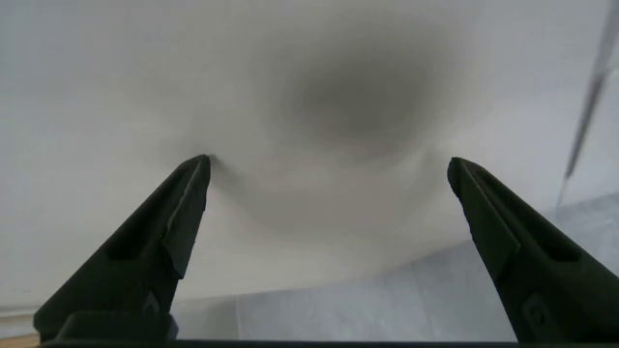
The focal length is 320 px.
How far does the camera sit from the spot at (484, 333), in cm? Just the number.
59.8
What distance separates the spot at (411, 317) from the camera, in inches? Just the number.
26.5
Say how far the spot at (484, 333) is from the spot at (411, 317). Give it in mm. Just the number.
137
